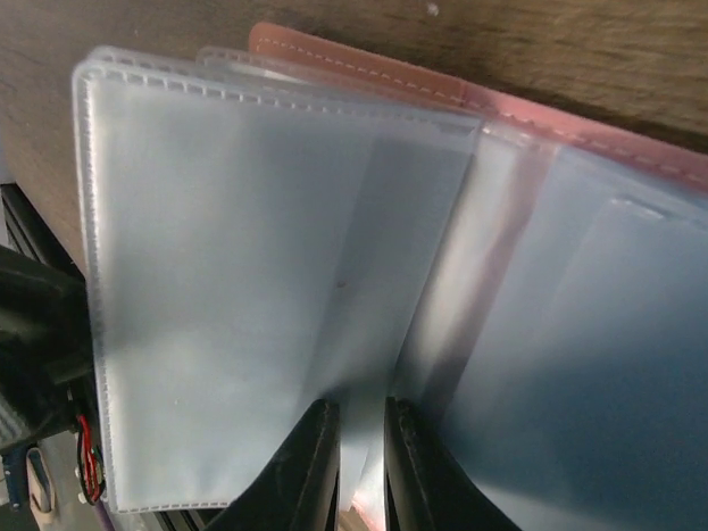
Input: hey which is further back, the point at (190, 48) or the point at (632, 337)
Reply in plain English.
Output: The point at (190, 48) is further.
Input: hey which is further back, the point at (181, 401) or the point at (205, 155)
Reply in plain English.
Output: The point at (181, 401) is further.
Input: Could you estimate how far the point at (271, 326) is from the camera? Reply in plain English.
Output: Roughly 0.078 metres.
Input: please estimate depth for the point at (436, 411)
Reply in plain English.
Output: Looks like 0.088 metres.
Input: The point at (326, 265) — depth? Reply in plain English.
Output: Around 0.075 metres.
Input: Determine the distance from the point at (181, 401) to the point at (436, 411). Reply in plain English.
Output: Looks like 0.049 metres.
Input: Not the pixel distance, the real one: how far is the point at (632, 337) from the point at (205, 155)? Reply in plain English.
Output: My estimate is 0.065 metres.
